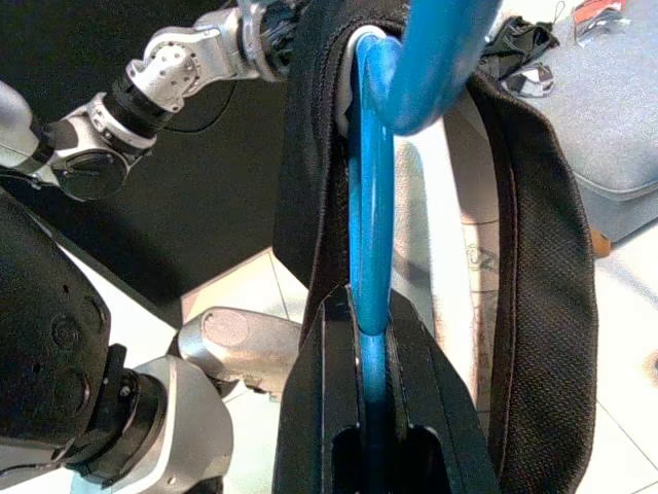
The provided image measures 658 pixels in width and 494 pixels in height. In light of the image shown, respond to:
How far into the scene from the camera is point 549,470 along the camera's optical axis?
0.104 meters

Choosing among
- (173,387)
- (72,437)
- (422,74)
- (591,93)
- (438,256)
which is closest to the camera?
(422,74)

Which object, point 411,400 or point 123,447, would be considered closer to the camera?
point 411,400

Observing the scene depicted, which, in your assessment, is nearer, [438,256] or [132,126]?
[438,256]

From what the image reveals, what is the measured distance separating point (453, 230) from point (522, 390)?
4.9 cm

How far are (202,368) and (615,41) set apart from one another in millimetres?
1070

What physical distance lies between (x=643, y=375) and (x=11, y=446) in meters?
0.986

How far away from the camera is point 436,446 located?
62 mm

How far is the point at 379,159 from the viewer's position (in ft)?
0.221

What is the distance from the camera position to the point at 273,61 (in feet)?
1.198

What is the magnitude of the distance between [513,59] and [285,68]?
787mm

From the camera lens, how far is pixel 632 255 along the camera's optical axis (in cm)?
93.1

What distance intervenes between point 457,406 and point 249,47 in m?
0.364

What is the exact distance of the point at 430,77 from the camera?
6.1cm

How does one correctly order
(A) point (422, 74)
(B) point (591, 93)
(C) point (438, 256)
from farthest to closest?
(B) point (591, 93), (C) point (438, 256), (A) point (422, 74)

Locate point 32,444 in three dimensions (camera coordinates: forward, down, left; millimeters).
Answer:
(186, 93, 134)

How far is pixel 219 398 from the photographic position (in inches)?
15.46

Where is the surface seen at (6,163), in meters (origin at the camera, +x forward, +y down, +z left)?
(0.349, -0.065, 0.273)

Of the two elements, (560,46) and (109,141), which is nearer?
(109,141)

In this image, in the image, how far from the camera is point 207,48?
364 millimetres

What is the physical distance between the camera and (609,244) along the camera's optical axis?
92.5 centimetres

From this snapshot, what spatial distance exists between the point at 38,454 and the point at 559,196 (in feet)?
0.820

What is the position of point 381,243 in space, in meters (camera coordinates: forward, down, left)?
(0.071, 0.001, -0.009)
